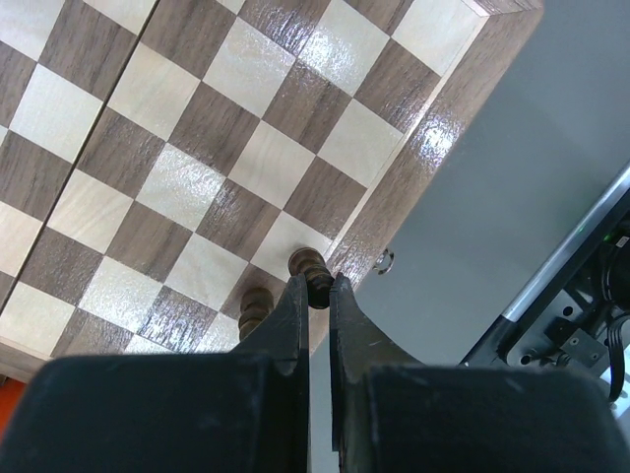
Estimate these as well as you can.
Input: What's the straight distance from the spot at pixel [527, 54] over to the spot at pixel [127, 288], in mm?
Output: My estimate is 239 mm.
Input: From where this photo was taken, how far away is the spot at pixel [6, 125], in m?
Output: 0.160 m or so.
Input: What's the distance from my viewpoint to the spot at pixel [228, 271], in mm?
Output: Roughly 189 mm.
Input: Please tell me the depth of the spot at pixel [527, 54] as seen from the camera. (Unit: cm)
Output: Looks like 20.4 cm.
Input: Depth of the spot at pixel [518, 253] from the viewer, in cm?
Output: 23.5 cm.
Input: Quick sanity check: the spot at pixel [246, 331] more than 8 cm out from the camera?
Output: yes
